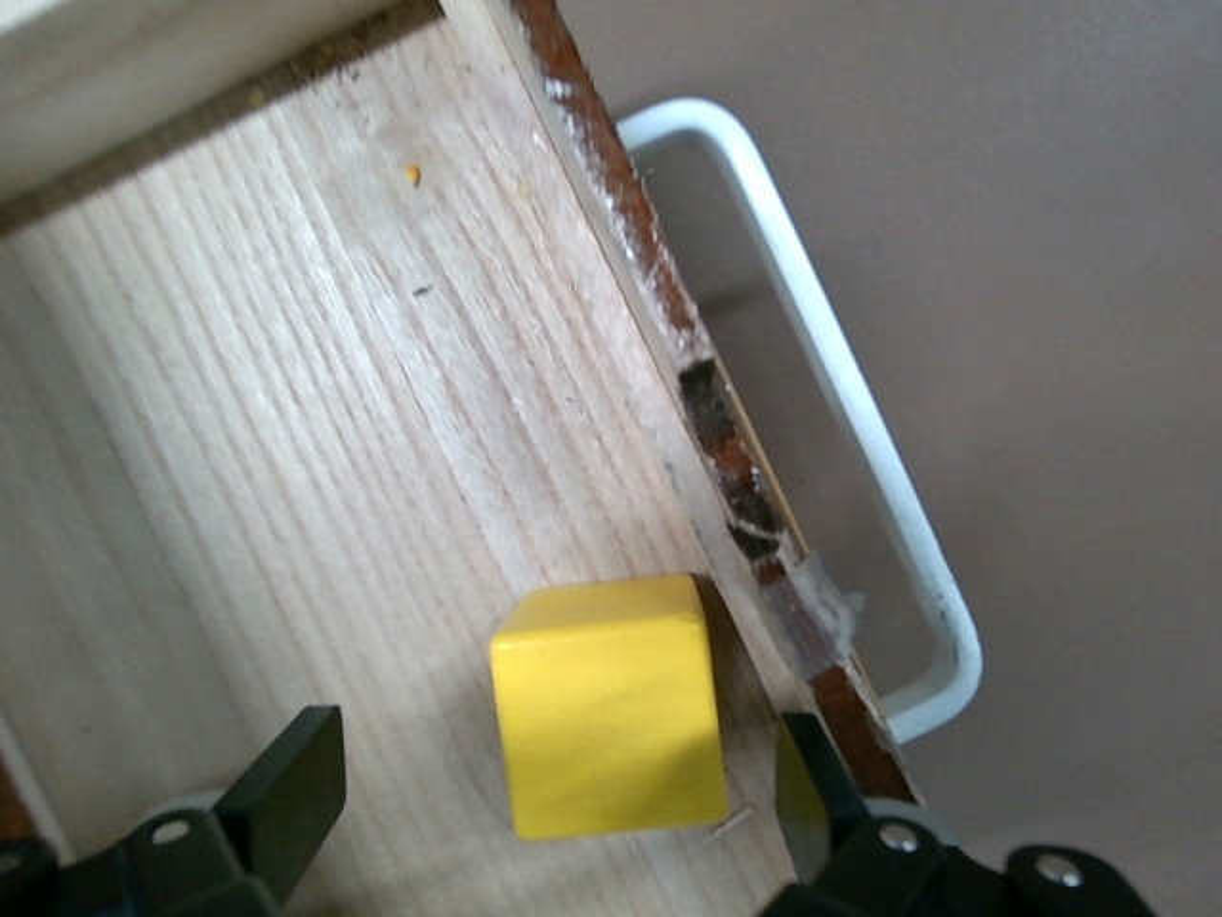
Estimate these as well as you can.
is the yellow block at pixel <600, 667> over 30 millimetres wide yes
